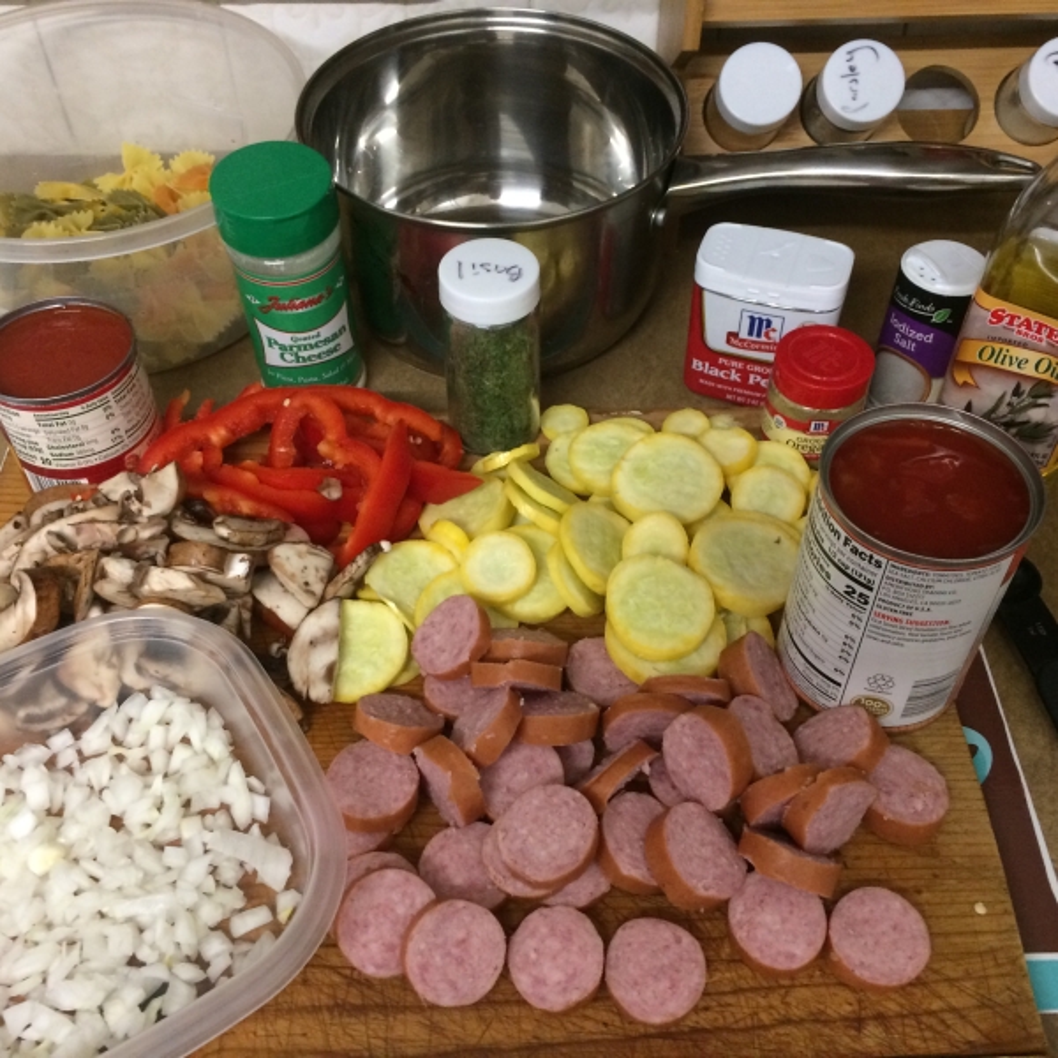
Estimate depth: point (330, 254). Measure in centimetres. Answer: 74.6 cm, roughly.
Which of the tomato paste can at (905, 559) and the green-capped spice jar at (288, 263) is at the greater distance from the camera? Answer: Probably the green-capped spice jar.
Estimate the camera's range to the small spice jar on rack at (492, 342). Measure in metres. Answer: Close to 0.736 m.
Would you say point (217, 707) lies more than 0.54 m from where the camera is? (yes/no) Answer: Yes
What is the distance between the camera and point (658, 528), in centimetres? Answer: It's 71.9 cm away.
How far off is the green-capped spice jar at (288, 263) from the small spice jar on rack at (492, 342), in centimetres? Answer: It comes to 9.7 cm.
